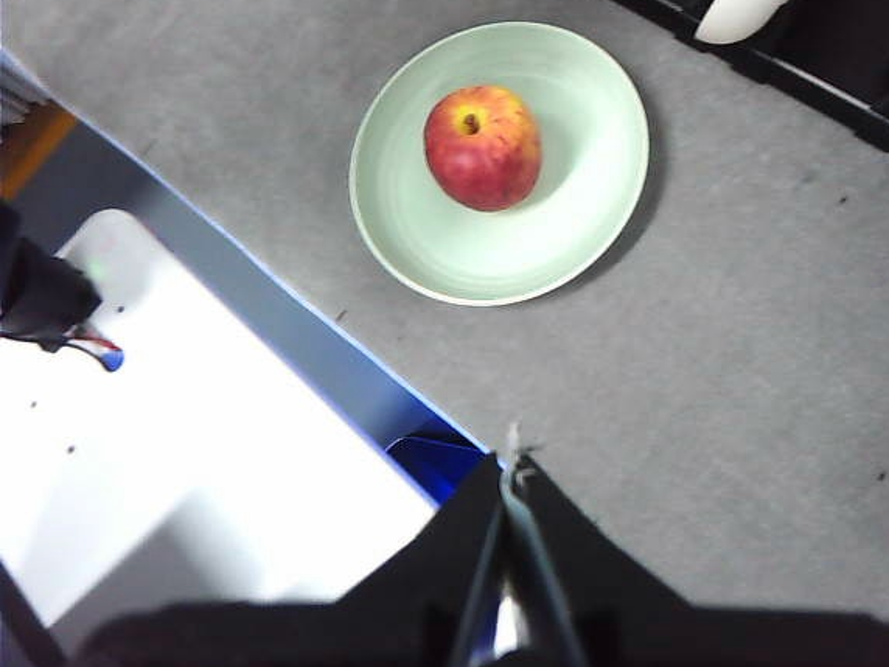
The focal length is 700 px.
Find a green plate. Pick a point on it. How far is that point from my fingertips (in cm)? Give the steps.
Where the fingertips would meet: pixel (509, 470), depth ≈ 13.4 cm
Green plate: pixel (591, 151), depth ≈ 46.2 cm
Forward = object depth - fingertip depth = 46.2 - 13.4 = 32.8 cm
Right of the fingertips ≈ 5.4 cm
Down from the fingertips ≈ -14.7 cm
Total distance = sqrt(forward^2 + right^2 + down^2) = sqrt(32.8^2 + 5.4^2 + (-14.7)^2) = 36.3 cm
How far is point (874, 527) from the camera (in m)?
0.386
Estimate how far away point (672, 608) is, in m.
0.066
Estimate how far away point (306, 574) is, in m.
0.439
